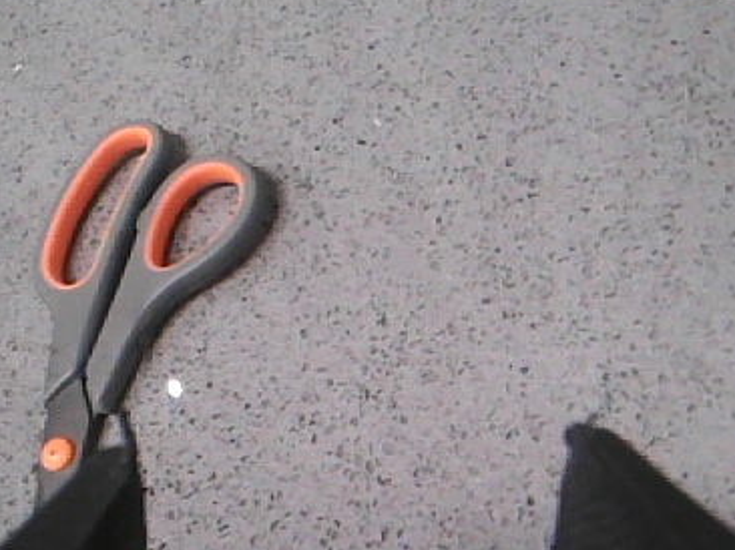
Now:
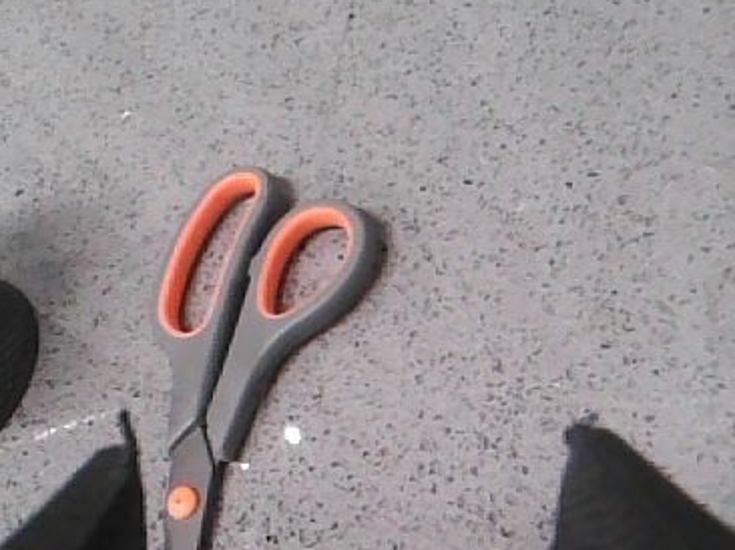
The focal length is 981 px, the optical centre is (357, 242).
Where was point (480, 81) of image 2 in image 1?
[378, 45]
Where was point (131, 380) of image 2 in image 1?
[10, 334]
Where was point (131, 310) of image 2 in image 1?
[13, 263]
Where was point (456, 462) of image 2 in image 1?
[337, 413]
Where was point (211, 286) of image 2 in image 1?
[98, 239]
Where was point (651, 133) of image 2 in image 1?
[539, 99]
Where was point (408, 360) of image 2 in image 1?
[295, 314]
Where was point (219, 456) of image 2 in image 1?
[98, 408]
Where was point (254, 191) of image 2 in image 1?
[146, 146]
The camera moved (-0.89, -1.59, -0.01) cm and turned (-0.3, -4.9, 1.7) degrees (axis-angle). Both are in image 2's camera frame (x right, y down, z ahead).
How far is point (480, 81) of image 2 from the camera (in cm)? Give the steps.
In image 1: (378, 45)
Lens distortion: small
With the camera's turn undone = (378, 45) rotated by (0.3, 4.9, -1.7) degrees = (456, 37)
Shift in y = 37 − 81 = -44 px
Pixels from centre = 37 − 242 = -205 px
Depth = (focal length × move down − pixels from centre × move ahead) ÷ shift = (981 × (-1.59) − (-205) × (-0.01)) ÷ (-44) = (-1559.79 − 2.05) ÷ (-44) = -1561.84 ÷ (-44) = 35.5 cm
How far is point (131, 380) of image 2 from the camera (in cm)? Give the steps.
In image 1: (10, 334)
Lens distortion: small
With the camera's turn undone = (10, 334) rotated by (0.3, 4.9, -1.7) degrees = (105, 335)
Shift in y = 335 − 380 = -45 px
Pixels from centre = 335 − 242 = 93 px
Depth = (focal length × move down − pixels from centre × move ahead) ÷ shift = (981 × (-1.59) − 93 × (-0.01)) ÷ (-45) = (-1559.79 − (-0.93)) ÷ (-45) = -1558.86 ÷ (-45) = 34.6 cm
